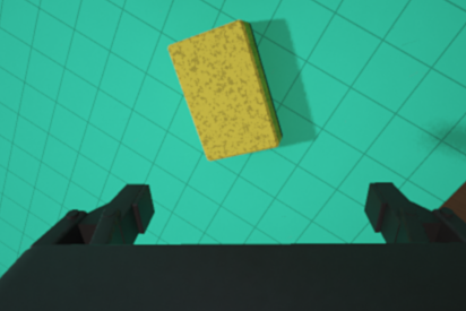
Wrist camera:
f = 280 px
### In this wrist-cam shot, is the sponge at pixel 227,91 right of the fingers? Write 1 for yes and 0 for no.
0

### How much further along its pointing direction must the tool tip go to reach the level of the sponge at pixel 227,91? Roughly is fine. Reply in plain English.
About 11 cm, forward only.

### up or down in the picture so the gripper points at the sponge at pixel 227,91
Reply in plain English.
The answer is up.

